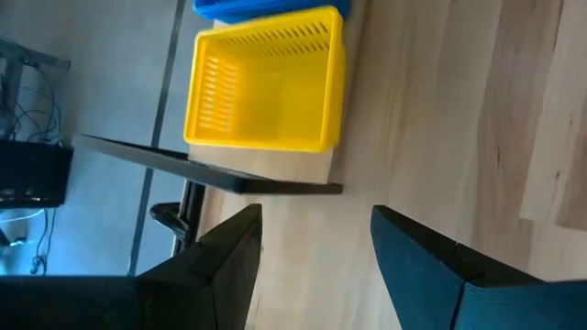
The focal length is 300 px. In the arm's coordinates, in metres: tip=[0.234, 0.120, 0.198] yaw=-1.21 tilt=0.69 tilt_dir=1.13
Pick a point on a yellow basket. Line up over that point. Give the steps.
Yellow basket: at (270, 68)
Spot straight below the gripper: (413, 210)
Offset right in the picture ≈ -0.138 m
Offset up in the picture ≈ 0.160 m
Picture right, in the arm's axes = (cos(yaw), sin(yaw)) = (cos(-1.21), sin(-1.21)) = (0.353, -0.936)
Picture up, in the arm's axes = (-sin(yaw), cos(yaw)) = (0.936, 0.353)
Move = offset right × picture right + offset up × picture up = -0.138 × (0.353, -0.936) + 0.160 × (0.936, 0.353) = (0.101, 0.186) m
Target = tip + move = (0.234, 0.120) + (0.101, 0.186) = (0.335, 0.306) m
Length of the move = √(0.101² + 0.186²) = 0.212 m
Already lined up (within 0.02 m)? 0.212 ≥ 0.02, so no
